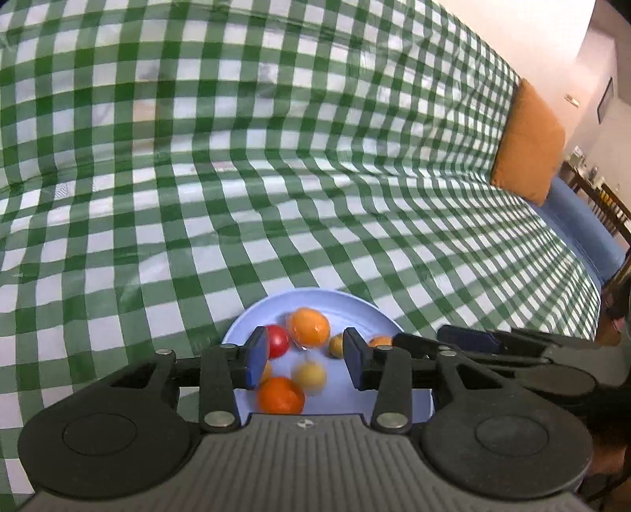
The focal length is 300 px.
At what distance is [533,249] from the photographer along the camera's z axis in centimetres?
64.5

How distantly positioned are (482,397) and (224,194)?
1.225 feet

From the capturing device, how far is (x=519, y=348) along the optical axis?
6.26 inches

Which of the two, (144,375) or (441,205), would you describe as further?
(441,205)

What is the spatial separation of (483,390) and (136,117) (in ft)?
1.479

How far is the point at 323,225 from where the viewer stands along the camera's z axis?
400mm

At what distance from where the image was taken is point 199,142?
1.316 ft

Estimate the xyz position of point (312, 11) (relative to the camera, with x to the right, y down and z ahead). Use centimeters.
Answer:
(0.6, -39.9, 33.9)

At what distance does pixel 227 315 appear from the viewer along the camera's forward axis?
266 millimetres

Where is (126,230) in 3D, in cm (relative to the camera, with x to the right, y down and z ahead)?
(-21.0, -3.5, 28.9)

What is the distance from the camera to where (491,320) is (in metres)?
0.376

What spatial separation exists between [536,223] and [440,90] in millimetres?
621

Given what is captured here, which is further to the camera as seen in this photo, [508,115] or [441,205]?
[508,115]

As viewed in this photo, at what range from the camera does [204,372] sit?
7.9cm

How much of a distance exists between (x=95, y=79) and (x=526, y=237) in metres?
1.022

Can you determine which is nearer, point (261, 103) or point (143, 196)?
point (143, 196)

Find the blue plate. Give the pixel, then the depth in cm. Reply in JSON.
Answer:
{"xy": [355, 305], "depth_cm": 29.6}

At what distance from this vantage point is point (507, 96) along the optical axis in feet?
2.314
